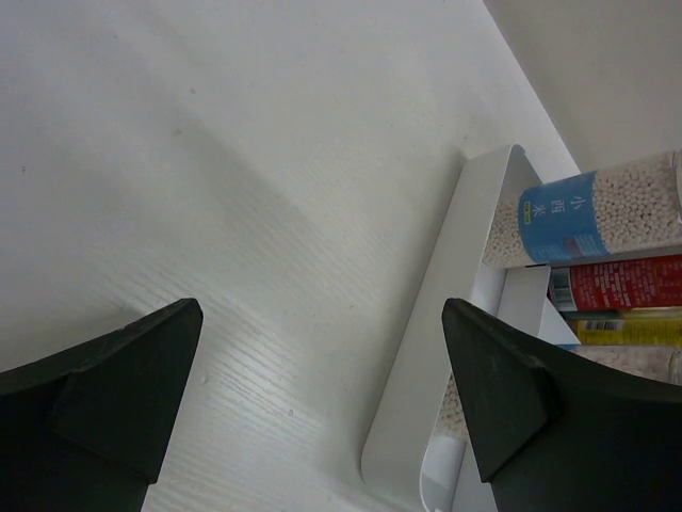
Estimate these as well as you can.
sensor-to-spot at pixel (114,401) distance (meters): 0.094
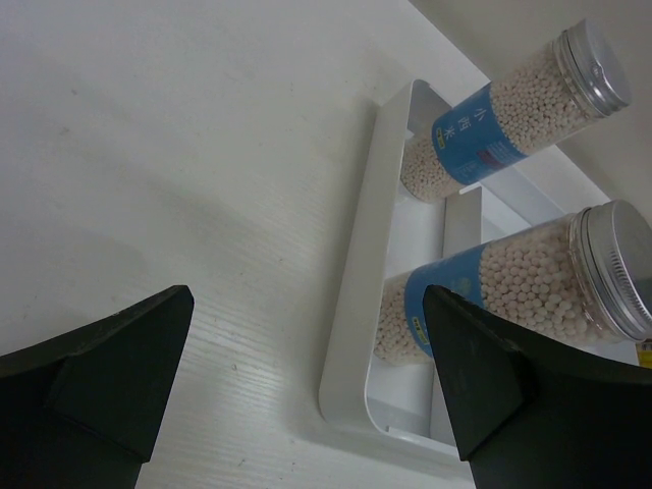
sensor-to-spot at pixel (202,322) distance (meters): 0.202
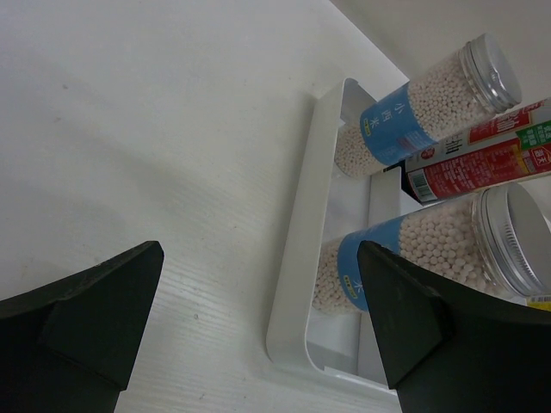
sensor-to-spot at pixel (514,44) distance (meters): 0.472
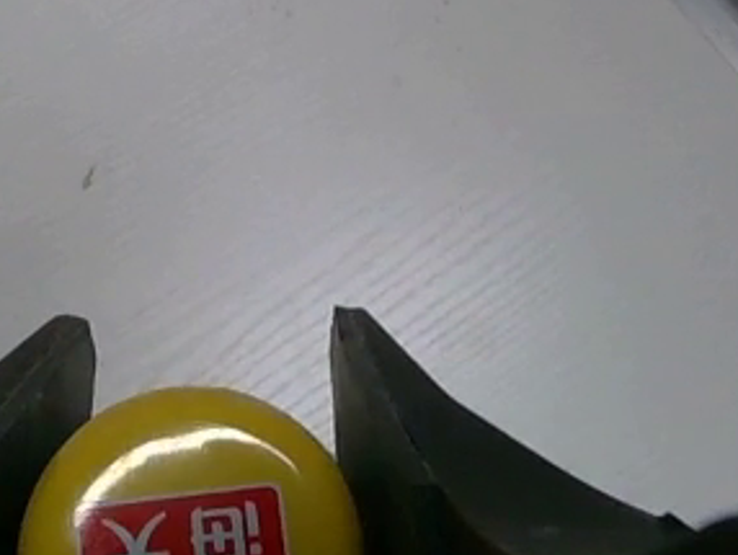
sensor-to-spot at pixel (295,91) distance (meters): 0.311
